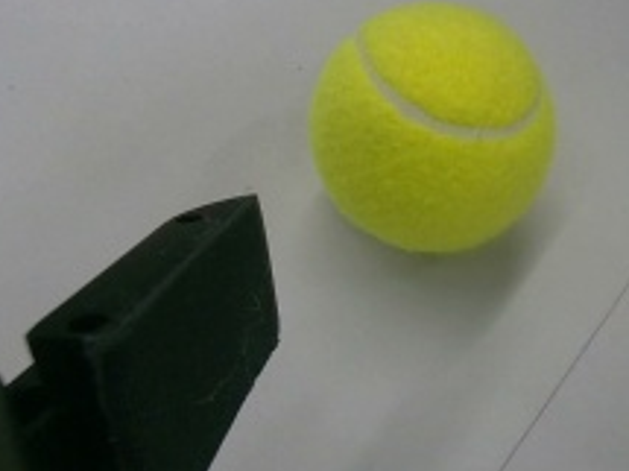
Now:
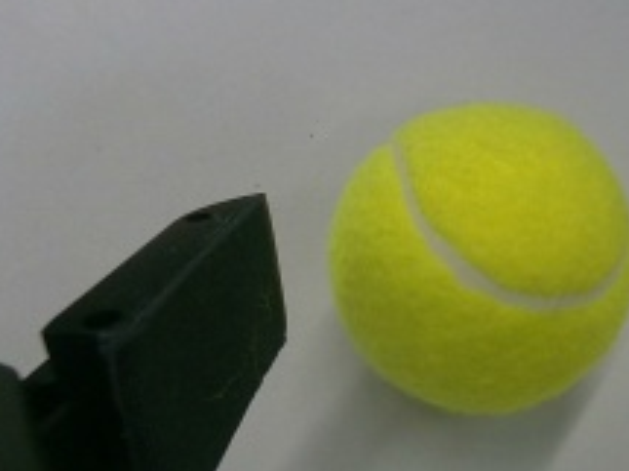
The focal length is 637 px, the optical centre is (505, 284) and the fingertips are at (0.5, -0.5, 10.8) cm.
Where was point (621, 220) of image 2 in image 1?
[532, 80]
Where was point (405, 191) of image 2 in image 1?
[361, 57]
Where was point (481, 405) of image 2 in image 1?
[430, 234]
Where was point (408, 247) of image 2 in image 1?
[363, 95]
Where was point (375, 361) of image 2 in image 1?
[345, 199]
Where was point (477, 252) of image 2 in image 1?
[415, 92]
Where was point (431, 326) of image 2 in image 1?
[384, 154]
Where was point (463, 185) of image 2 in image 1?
[404, 48]
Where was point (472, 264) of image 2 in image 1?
[411, 101]
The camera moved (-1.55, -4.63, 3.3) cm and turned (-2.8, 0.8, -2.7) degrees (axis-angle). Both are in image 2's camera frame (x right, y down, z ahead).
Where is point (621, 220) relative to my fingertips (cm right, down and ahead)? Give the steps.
In image 1: (532, 80)
Lens distortion: small
With the camera's turn undone = (532, 80) rotated by (2.8, -0.8, 2.7) degrees = (534, 47)
Shift in y = 47 - 220 = -173 px
Pixels from centre = 47 - 284 = -237 px
Depth = (focal length · move down - pixels from centre · move ahead) / shift = (637 · (-4.63) - (-237) · 3.3) / (-173) = (-2949.31 - (-782.1)) / (-173) = -2167.21 / (-173) = 12.5 cm
Right of the camera = (x - centre x) · depth / focal length = (621 - 505) · 12.5 / 637 = 2.3 cm
Down from the camera = (y - centre y) · depth / focal length = (220 - 284) · 12.5 / 637 = -1.3 cm
From the fingertips = (right, down, depth) - fingertips = (2.3, -1.3, 12.5) - (0.5, -0.5, 10.8) = (1.8, -0.8, 1.7) cm
Between the fingers? no
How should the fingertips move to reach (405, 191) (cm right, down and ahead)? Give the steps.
In image 1: (361, 57)
Lens distortion: small
With the camera's turn undone = (361, 57) rotated by (2.8, -0.8, 2.7) degrees = (361, 14)
Shift in y = 14 - 191 = -177 px
Pixels from centre = 14 - 284 = -270 px
Depth = (focal length · move down - pixels from centre · move ahead) / shift = (637 · (-4.63) - (-270) · 3.3) / (-177) = (-2949.31 - (-891)) / (-177) = -2058.31 / (-177) = 11.6 cm
Right of the camera = (x - centre x) · depth / focal length = (405 - 505) · 11.6 / 637 = -1.8 cm
Down from the camera = (y - centre y) · depth / focal length = (191 - 284) · 11.6 / 637 = -1.7 cm
From the fingertips = (right, down, depth) - fingertips = (-1.8, -1.7, 11.6) - (0.5, -0.5, 10.8) = (-2.3, -1.2, 0.8) cm
Between the fingers? maybe
